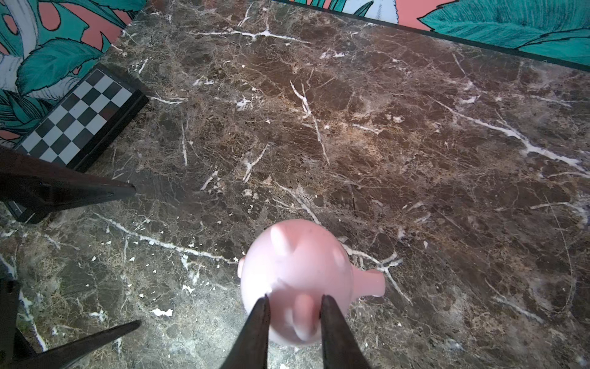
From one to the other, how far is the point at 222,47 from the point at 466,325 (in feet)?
1.877

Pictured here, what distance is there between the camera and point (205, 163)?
1.141ft

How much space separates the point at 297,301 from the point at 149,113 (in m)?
0.454

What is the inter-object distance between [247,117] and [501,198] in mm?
385

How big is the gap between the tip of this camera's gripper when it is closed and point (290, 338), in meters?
0.014

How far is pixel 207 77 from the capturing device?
1.331 ft

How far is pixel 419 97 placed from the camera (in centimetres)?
32.7

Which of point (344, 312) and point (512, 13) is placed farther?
point (512, 13)

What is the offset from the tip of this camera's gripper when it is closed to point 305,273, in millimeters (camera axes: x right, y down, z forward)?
(6, -14, 2)

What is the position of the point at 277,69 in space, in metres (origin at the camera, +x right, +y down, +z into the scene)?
(-0.027, -0.209, 0.386)

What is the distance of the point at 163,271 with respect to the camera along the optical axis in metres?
0.303

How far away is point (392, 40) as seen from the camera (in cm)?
36.8

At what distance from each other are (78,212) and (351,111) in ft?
1.609

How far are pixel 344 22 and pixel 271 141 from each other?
10.61 inches

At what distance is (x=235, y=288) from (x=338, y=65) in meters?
0.378

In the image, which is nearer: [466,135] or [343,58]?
[466,135]

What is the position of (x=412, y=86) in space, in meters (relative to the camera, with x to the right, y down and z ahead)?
(0.195, -0.155, 0.334)

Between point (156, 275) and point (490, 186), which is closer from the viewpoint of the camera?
point (490, 186)

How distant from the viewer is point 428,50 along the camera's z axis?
350mm

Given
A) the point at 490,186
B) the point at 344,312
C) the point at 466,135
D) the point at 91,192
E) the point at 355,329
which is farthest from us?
the point at 466,135

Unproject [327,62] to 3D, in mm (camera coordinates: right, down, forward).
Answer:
(64, -214, 374)

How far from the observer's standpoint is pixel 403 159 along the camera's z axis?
300 millimetres

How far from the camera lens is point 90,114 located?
1.252ft

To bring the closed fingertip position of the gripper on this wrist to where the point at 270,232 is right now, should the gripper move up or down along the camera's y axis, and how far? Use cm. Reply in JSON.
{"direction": "up", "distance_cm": 3.0}

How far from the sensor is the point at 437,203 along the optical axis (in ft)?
0.906

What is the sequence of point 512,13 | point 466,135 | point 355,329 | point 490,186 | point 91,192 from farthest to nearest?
1. point 512,13
2. point 466,135
3. point 490,186
4. point 355,329
5. point 91,192

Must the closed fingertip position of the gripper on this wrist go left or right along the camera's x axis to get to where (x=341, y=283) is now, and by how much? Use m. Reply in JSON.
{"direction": "right", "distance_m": 0.024}
